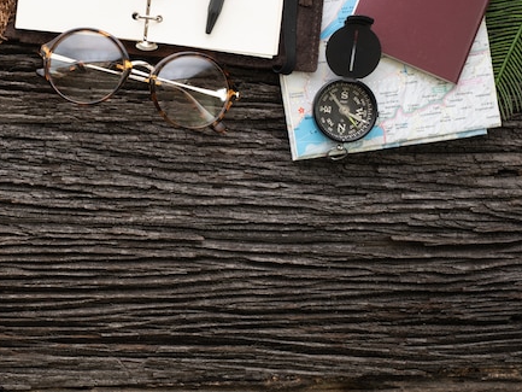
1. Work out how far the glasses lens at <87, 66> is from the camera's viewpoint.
75.5 cm
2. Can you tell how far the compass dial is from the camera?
77.4 cm
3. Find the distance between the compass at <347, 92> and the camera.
77.4 cm
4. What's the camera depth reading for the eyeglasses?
75.6 cm
